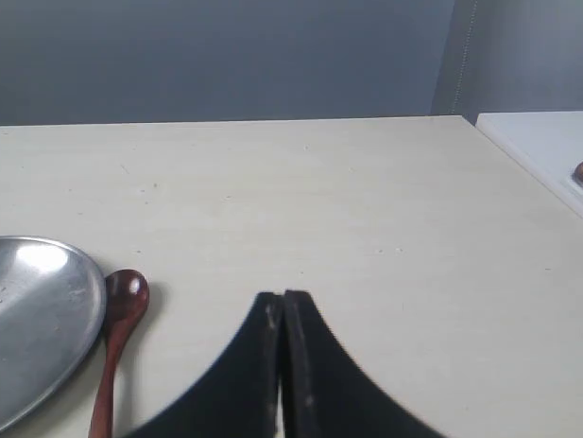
The spot at (5,224) and the spot at (15,134) differ in depth, and the closer of them is the spot at (5,224).
The nearer to the camera, of the spot at (494,209) and the spot at (304,73), is the spot at (494,209).
The distance from the camera to the spot at (373,303) is 0.38 metres.
